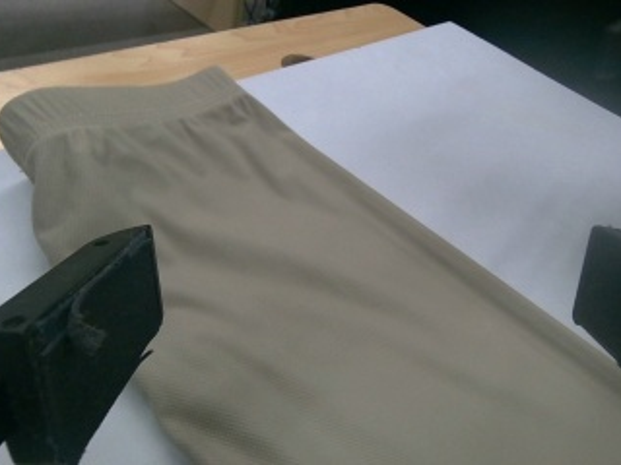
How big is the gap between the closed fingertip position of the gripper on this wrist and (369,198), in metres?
0.15

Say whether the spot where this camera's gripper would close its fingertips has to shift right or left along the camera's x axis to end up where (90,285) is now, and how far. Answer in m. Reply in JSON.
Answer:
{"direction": "left", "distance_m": 0.048}

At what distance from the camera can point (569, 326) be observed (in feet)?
0.74

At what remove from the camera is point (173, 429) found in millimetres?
148

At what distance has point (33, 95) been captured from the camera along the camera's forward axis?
7.09 inches

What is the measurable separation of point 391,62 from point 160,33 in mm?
1594

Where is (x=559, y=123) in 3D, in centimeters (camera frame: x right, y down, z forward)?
(24.2, -10.6, 39.9)

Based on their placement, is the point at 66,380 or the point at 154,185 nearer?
the point at 66,380

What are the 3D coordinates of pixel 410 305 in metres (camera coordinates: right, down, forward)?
(0.050, 0.036, 0.209)

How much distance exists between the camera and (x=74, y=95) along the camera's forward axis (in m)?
0.19

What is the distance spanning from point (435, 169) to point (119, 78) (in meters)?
0.24

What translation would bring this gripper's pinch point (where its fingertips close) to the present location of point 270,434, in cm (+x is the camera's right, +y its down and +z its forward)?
(-2.7, 7.2, 4.2)

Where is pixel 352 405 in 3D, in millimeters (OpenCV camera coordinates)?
(17, 70, 168)

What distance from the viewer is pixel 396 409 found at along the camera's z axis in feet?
0.56

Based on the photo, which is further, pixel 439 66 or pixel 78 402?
pixel 439 66

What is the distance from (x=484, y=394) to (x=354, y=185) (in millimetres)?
135

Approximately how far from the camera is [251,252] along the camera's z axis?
207 mm

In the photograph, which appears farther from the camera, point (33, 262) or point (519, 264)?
point (519, 264)

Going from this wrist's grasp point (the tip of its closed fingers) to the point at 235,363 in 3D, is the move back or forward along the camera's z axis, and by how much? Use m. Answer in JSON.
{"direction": "forward", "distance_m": 0.057}

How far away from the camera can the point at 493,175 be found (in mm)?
312

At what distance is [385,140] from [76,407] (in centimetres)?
27.6

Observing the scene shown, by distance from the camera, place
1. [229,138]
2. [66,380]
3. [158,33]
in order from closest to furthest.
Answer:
1. [66,380]
2. [229,138]
3. [158,33]

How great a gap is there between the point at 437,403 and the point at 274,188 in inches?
5.44

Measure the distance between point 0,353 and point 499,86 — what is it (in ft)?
1.54

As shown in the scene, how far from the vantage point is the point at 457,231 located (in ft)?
0.85

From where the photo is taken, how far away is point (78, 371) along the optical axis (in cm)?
6.5

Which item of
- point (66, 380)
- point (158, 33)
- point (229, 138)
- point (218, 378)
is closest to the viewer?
point (66, 380)
